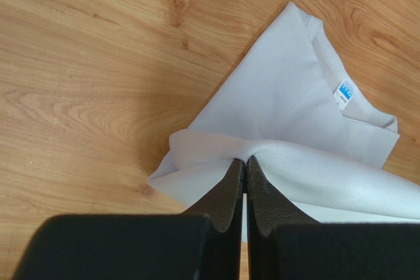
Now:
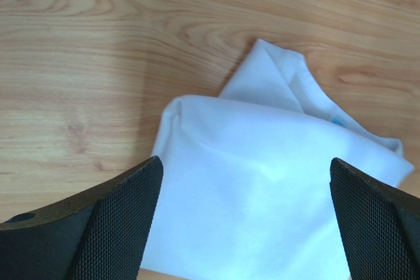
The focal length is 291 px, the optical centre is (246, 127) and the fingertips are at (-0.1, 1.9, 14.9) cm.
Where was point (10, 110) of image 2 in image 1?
out of view
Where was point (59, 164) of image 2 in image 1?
[156, 30]
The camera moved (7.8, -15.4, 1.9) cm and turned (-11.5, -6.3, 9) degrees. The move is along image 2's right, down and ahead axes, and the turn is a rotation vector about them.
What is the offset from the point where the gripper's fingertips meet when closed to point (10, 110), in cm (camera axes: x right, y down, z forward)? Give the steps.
Match in image 1: out of view, so can't triangulate
Depth by eye ≈ 20.5 cm
Right of the camera ≈ -16.9 cm
Down from the camera ≈ -1.2 cm
Offset = (right, down, depth) − fingertips = (-16.9, -1.2, 20.5) − (-0.1, 1.9, 14.9) = (-16.8, -3.1, 5.6) cm
Between the fingers? no
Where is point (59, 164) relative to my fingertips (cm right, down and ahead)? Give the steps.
Match in image 1: (156, 30)
Lens distortion: small
Without the rotation = (156, 30) rotated by (11.5, 6.3, -9) degrees = (164, -22)
Shift in y = -22 − 164 = -186 px
Pixels from centre = -22 − 127 = -149 px
Depth = (focal length × move down − pixels from centre × move ahead) / shift = (291 × (-15.4) − (-149) × 1.9) / (-186) = (-4481.4 − (-283.1)) / (-186) = -4198.3 / (-186) = 22.6 cm
Right of the camera ≈ -14.7 cm
Down from the camera ≈ 2.9 cm
Offset = (right, down, depth) − fingertips = (-14.7, 2.9, 22.6) − (-0.1, 1.9, 14.9) = (-14.6, 1.0, 7.7) cm
Between the fingers? no
